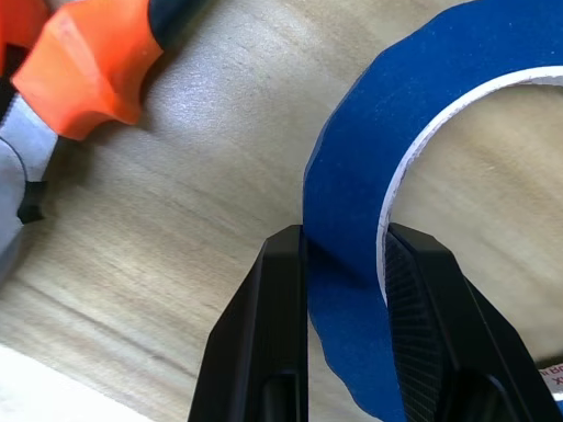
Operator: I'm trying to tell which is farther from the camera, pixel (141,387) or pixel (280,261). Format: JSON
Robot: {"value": "pixel (141,387)"}
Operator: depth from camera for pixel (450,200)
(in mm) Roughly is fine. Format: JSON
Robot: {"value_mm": 111}
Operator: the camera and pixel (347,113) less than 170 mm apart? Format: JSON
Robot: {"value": true}
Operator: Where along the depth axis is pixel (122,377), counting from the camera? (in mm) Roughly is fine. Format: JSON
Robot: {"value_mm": 120}
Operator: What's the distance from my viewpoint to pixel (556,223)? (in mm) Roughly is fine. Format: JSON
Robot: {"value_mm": 115}
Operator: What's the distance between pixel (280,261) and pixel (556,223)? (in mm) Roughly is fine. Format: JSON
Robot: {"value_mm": 85}
